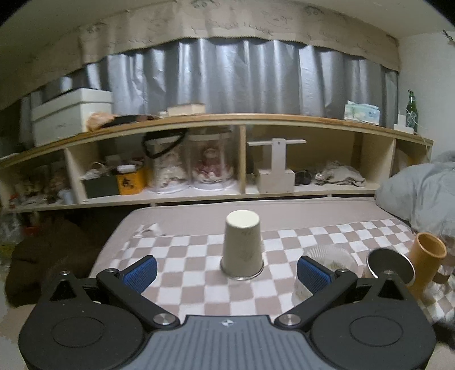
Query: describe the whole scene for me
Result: A table with a cloth over it has a pale upright cylinder near the middle and several round containers grouped on the right. Behind it is a wooden shelf unit holding boxes and assorted items, with gathered grey curtains above. Two dark rounded gripper fingers show at the bottom of the frame.
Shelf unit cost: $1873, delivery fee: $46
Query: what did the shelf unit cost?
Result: The shelf unit cost $1873.
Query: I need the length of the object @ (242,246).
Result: Roughly 0.125 metres
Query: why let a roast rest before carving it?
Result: Resting lets the juices settle back through the meat so less runs out when you cut it.
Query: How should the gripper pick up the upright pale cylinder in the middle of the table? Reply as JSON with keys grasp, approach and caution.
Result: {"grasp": "close the jaws around the sides at mid-height", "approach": "come in level from the front, keeping it upright", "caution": "use light force at first and avoid tipping it"}
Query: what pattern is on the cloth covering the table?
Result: grey and white checks
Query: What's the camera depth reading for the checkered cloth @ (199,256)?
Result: Roughly 0.420 metres
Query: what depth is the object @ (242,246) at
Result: Roughly 0.342 metres
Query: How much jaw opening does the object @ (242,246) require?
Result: Roughly 0.065 metres
